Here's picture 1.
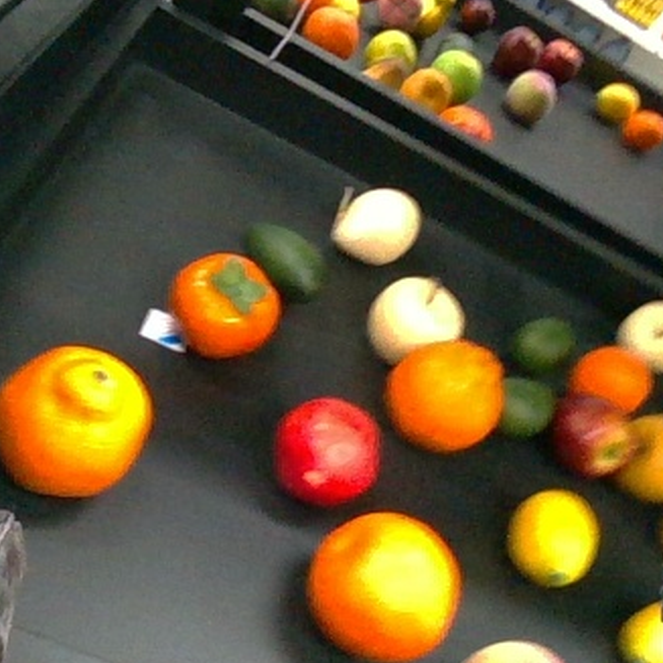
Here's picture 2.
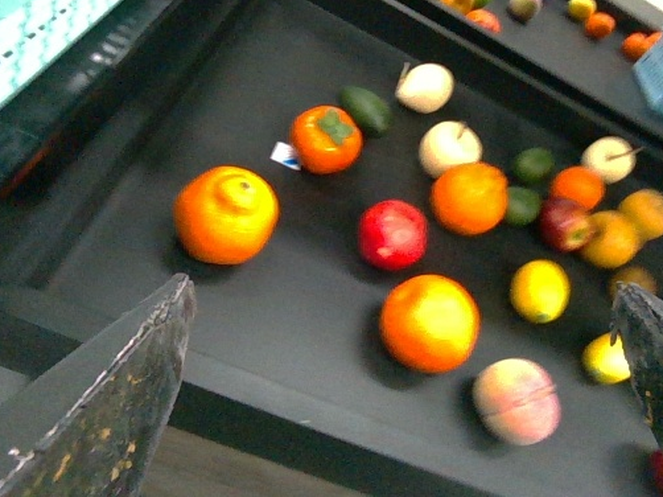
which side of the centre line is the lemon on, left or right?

right

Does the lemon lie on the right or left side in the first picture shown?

right

